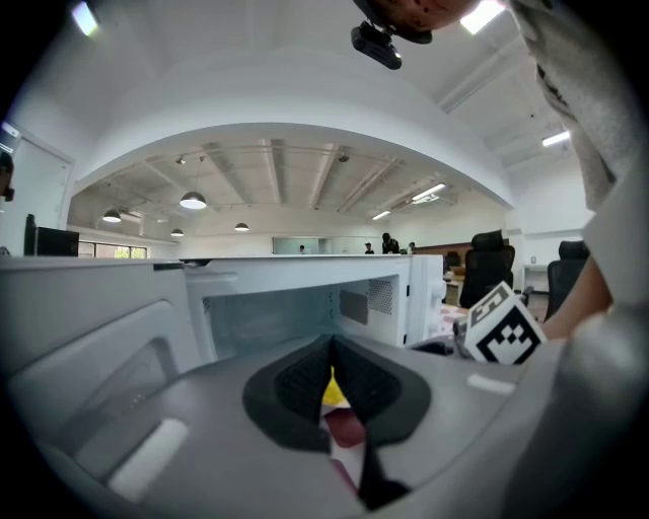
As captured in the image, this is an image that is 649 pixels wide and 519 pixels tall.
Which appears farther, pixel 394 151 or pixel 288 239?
pixel 288 239

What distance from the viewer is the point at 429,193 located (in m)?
3.471

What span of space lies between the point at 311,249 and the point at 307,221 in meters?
0.923

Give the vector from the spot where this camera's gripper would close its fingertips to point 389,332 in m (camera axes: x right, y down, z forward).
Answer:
(0.116, 0.090, 0.161)

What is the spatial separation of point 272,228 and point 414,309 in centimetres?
479.2

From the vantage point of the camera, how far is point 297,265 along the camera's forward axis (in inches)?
6.12

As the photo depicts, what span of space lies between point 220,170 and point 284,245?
259.9cm

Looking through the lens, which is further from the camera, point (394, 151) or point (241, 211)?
point (241, 211)

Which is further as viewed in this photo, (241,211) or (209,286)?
(241,211)

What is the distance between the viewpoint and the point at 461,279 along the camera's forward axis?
4.720 feet

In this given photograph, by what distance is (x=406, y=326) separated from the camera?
27.2 centimetres

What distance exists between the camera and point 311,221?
4758mm

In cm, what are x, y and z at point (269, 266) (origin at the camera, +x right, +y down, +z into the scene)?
(-5.4, 0.6, 13.9)

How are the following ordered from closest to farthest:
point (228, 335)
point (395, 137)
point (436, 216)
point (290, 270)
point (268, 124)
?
point (290, 270) → point (228, 335) → point (268, 124) → point (395, 137) → point (436, 216)

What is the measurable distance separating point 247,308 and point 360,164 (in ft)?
12.113

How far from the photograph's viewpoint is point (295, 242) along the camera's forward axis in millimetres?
4557

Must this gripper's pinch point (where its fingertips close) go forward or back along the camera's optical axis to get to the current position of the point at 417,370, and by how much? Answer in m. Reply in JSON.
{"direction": "back", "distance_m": 0.057}

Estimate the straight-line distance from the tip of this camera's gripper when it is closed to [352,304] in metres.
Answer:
0.273

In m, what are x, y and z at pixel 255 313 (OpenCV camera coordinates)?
(-0.186, 0.140, 0.365)

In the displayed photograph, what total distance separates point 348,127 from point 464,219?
4.538 m

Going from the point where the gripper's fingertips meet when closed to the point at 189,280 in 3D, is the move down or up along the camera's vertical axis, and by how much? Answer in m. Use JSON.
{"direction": "up", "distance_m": 0.037}

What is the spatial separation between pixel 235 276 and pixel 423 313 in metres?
0.311

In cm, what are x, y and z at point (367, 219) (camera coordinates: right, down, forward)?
(141.1, -140.7, 509.4)

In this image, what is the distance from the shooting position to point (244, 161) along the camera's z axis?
9.201 ft

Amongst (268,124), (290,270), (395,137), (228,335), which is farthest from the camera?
(395,137)

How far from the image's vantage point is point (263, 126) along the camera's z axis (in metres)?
0.985

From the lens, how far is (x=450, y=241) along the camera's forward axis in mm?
3871
